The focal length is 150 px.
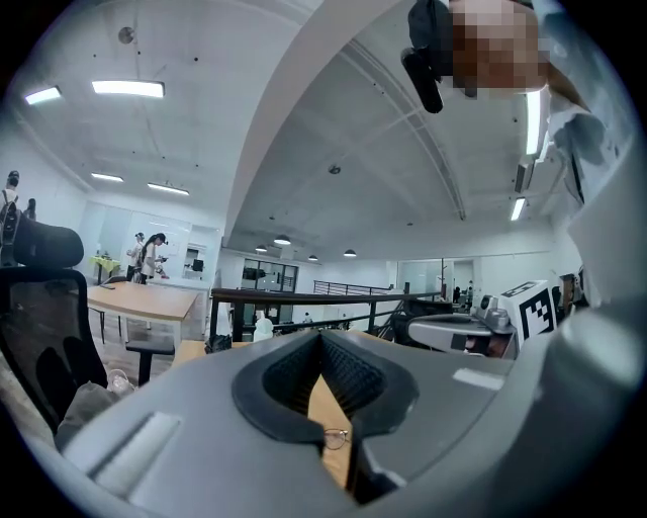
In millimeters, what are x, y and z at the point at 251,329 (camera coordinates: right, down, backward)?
(-459, 507, -922)

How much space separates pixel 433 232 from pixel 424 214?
2.402 feet

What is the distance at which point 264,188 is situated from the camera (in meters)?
3.985

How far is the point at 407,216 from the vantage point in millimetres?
4832

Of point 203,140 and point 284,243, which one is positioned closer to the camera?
point 203,140

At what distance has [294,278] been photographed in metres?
6.261

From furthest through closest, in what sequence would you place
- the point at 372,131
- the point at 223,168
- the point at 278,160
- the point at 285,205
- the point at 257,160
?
1. the point at 285,205
2. the point at 223,168
3. the point at 278,160
4. the point at 372,131
5. the point at 257,160

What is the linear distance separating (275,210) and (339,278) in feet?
11.772

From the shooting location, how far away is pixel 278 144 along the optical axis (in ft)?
8.369

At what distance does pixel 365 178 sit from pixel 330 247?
3473mm

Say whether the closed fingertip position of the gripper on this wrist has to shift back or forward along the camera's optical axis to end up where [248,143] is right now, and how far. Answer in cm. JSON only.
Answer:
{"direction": "forward", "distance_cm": 93.5}

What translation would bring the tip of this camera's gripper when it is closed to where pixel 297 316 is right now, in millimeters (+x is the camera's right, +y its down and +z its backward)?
(-1145, 3223, -7602)

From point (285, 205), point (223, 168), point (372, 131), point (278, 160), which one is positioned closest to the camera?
point (372, 131)

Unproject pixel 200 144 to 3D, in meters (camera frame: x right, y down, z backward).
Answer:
(-2.673, -2.495, -2.464)

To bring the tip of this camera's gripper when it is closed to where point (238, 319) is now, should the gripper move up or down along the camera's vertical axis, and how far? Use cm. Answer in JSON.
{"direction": "down", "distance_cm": 35.0}

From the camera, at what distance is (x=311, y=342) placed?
96 millimetres

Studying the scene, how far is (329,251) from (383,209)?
2.760 m

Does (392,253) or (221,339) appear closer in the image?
(221,339)

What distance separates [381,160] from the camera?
2760mm

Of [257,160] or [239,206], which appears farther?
[239,206]

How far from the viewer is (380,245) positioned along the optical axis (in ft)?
18.264

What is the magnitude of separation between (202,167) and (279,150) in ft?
7.948

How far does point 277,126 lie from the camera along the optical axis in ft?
2.952

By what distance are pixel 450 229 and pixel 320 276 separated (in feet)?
17.316

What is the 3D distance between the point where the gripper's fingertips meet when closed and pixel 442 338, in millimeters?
133

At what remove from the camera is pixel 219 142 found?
8.282ft

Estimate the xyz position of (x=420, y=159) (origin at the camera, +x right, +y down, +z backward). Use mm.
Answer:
(2056, -1942, -2480)
